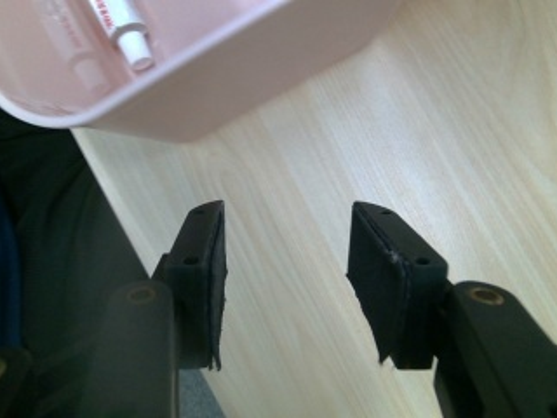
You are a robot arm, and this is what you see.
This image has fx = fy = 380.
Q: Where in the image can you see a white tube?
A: column 124, row 28
